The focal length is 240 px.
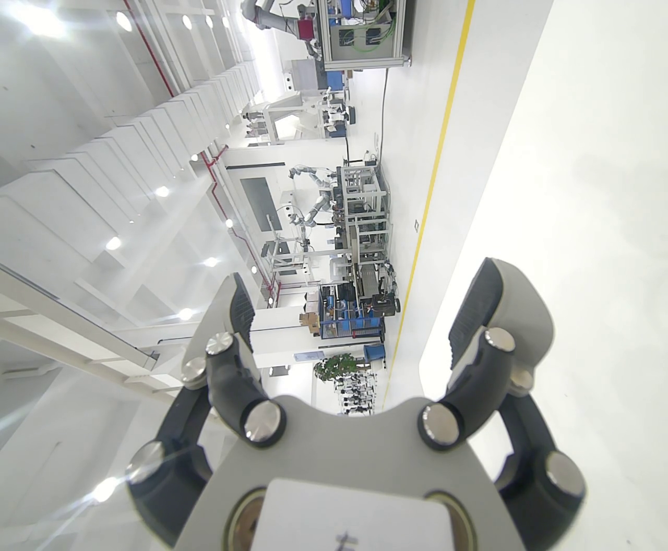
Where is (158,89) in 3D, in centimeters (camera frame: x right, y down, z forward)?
(-359.2, -309.6, 427.4)

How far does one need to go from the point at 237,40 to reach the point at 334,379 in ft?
29.575

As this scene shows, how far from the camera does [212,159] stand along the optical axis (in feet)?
18.891

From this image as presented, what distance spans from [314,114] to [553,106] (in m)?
6.903

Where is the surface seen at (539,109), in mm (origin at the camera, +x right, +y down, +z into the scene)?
(200, -160, 251)

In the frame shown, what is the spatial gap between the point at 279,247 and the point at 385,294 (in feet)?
13.089

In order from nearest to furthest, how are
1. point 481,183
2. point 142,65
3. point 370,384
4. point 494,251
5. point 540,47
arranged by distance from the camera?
point 540,47, point 494,251, point 481,183, point 142,65, point 370,384

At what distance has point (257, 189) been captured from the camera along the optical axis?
670.3 cm

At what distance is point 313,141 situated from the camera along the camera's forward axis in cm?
618.4

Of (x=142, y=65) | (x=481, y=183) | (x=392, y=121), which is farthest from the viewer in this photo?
(x=142, y=65)

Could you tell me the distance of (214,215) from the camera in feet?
19.327

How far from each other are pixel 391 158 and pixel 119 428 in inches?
252.81

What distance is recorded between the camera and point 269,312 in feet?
21.735

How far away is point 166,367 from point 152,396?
937 millimetres

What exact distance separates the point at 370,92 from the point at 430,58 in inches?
109.12

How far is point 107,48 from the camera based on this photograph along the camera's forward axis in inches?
134.92

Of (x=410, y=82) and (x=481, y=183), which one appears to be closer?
(x=481, y=183)

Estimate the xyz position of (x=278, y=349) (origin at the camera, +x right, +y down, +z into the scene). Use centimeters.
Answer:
(-197.5, 240.9, 608.3)

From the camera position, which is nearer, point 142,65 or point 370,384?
point 142,65

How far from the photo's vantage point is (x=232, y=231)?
660.0cm

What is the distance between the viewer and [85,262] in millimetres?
2536

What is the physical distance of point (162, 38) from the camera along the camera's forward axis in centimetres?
402.7

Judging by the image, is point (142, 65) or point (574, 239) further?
point (142, 65)
